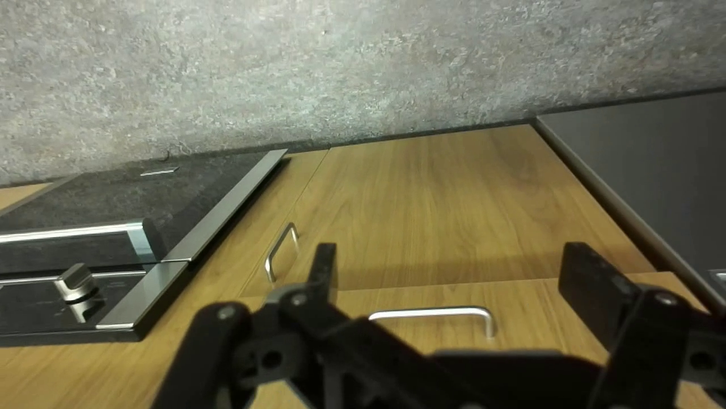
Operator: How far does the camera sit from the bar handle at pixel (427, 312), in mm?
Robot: 365 millimeters.
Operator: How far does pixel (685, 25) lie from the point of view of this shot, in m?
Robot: 0.886 meters.
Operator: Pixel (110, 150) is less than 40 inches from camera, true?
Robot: No.
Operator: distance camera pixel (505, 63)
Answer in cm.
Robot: 97.4 centimeters.
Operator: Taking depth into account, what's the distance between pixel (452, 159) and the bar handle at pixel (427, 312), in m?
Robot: 0.487 meters.
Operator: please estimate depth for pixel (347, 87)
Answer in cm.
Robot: 104.7 centimeters.
